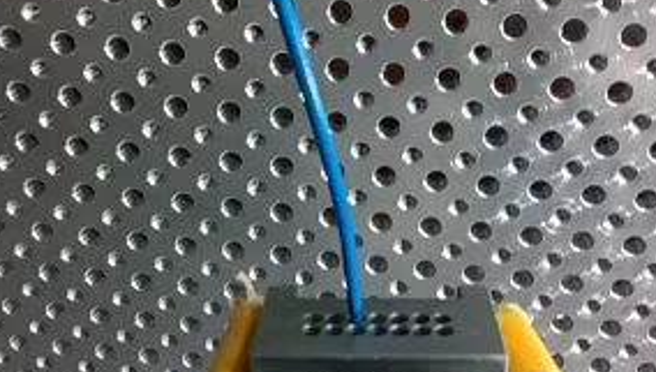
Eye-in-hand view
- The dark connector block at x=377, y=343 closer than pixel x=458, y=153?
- Yes
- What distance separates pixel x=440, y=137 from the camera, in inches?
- It's roughly 10.4 inches from the lens.
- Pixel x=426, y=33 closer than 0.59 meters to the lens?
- Yes
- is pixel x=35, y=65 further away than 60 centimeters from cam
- No
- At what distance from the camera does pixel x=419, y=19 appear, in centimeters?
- I'd estimate 24.3 centimeters.
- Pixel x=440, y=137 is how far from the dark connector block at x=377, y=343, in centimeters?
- Around 16.6 centimeters, point to point.
